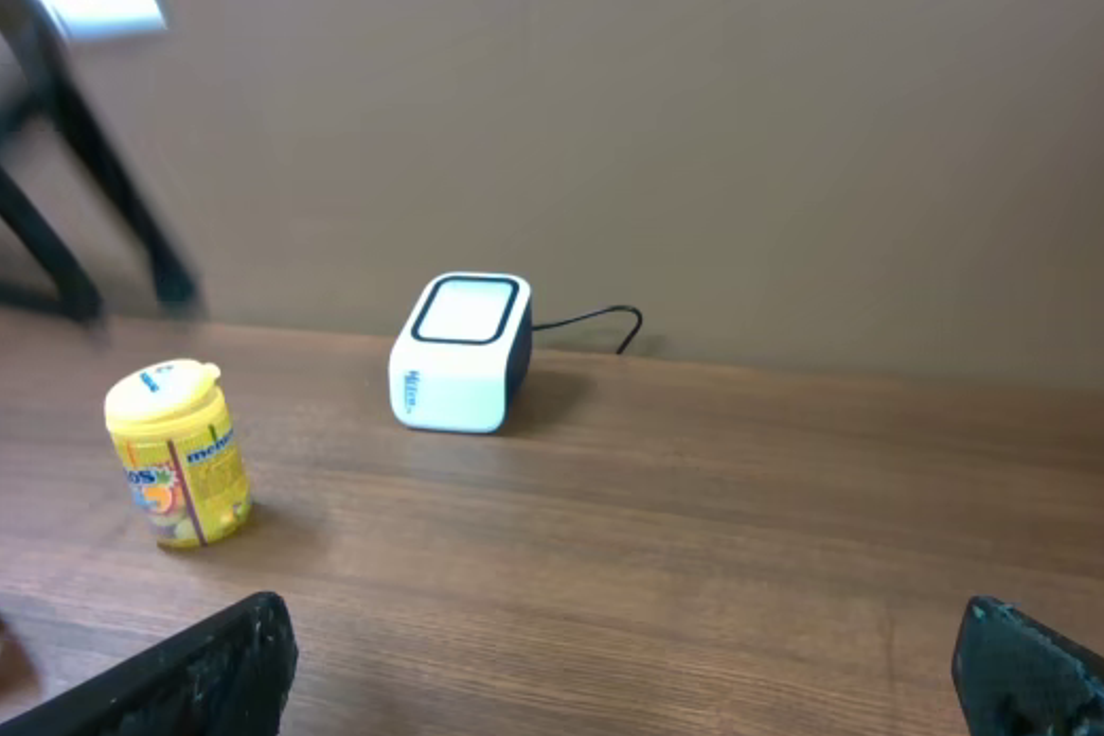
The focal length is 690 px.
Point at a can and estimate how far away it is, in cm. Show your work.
Pixel: (168, 418)
Edges: (155, 366), (200, 543)
Size in pixels = √((200 − 155)² + (543 − 366)²) = 183 px
Physical size ≈ 10.4 cm
Depth = focal length × physical size / size in pixels = 690 × 10.4 / 183 = 39.2 cm
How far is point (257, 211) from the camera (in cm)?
68.1
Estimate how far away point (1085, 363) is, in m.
0.590
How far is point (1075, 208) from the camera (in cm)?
54.0
